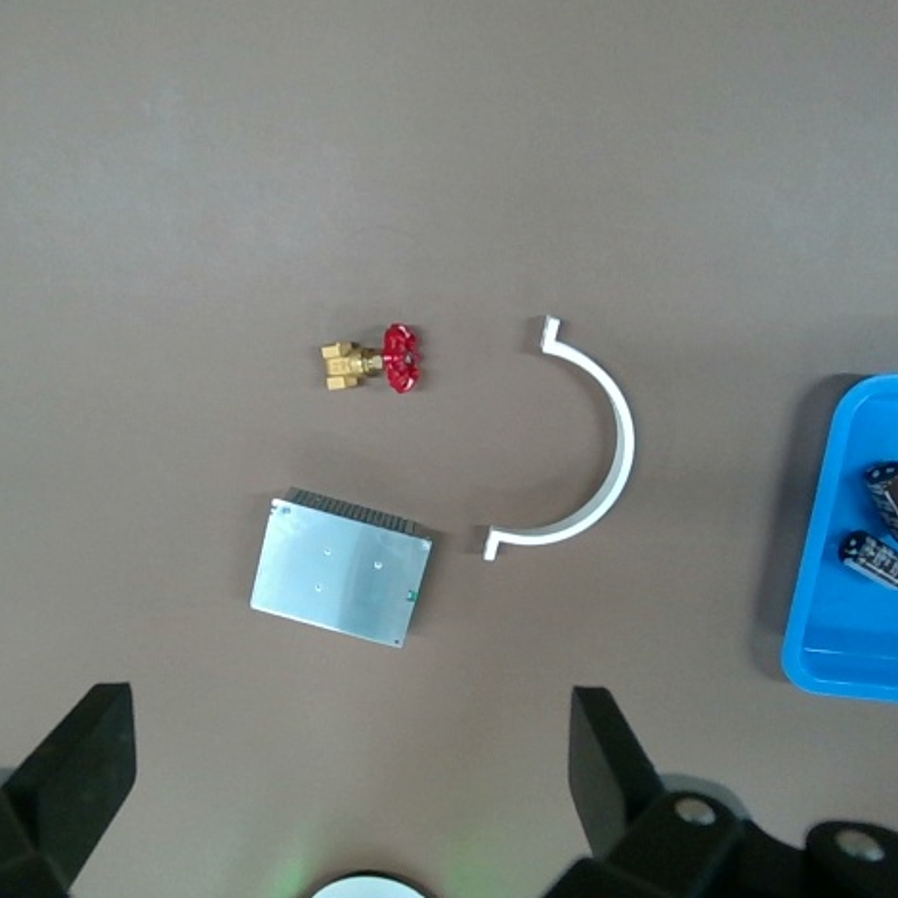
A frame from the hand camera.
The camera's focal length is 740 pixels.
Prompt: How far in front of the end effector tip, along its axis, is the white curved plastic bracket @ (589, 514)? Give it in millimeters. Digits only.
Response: 418

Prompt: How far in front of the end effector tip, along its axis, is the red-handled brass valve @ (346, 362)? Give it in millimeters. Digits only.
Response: 415

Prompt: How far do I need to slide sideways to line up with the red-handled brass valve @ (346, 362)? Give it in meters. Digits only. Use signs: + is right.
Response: -0.030

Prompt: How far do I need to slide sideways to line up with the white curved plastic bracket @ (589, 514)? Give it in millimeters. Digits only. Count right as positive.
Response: +160

